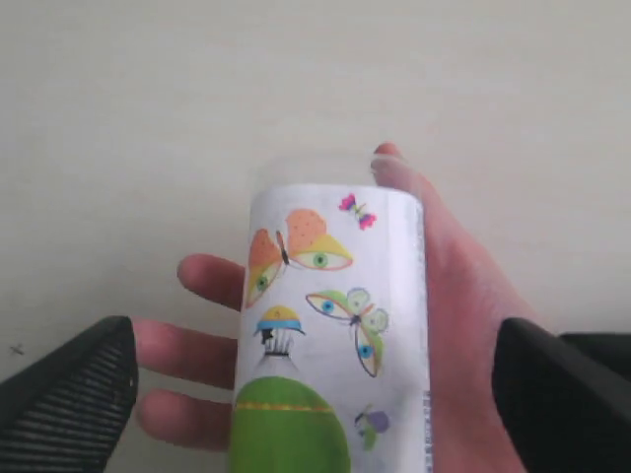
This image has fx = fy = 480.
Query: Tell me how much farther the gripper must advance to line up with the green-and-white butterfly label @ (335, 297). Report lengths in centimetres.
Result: 0.6 centimetres
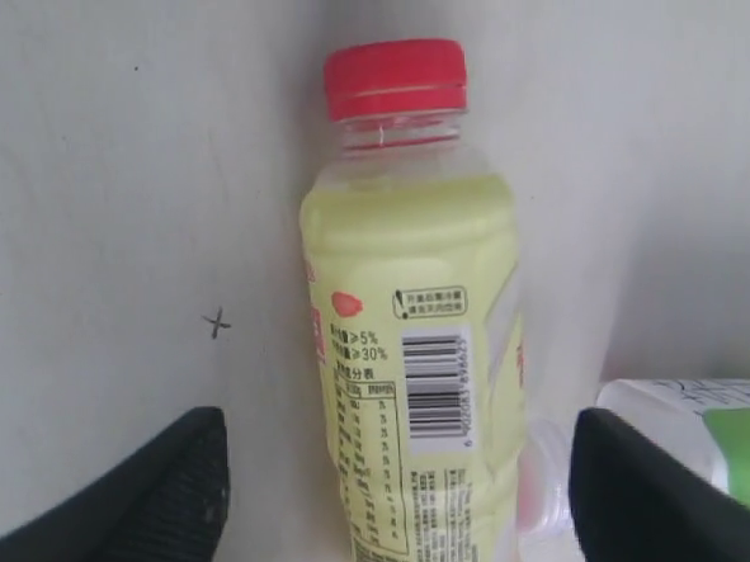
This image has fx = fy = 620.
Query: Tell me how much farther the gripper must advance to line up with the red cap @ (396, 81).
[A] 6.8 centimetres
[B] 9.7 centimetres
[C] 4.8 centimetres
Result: [A]
